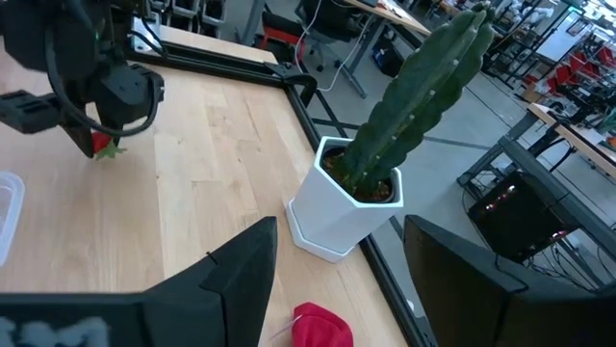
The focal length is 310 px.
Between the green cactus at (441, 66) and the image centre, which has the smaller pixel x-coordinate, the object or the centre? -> The centre
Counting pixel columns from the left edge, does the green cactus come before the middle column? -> No
